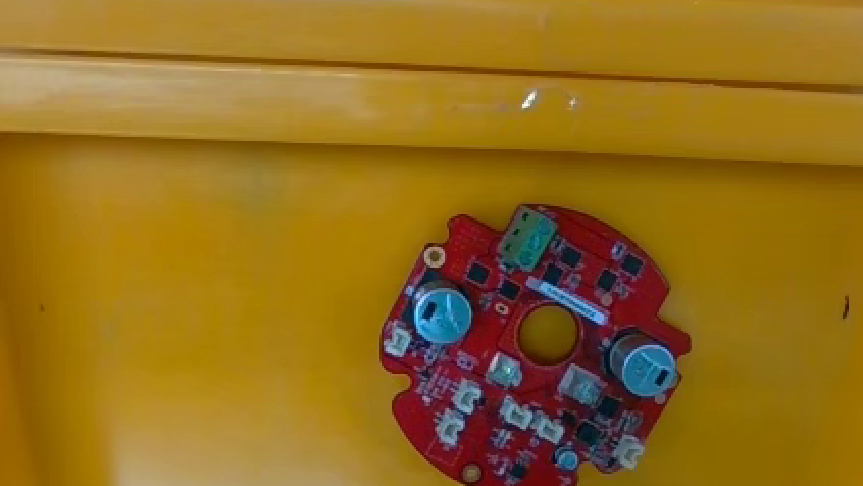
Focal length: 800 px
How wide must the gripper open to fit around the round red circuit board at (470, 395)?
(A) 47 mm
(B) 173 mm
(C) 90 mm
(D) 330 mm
(C) 90 mm
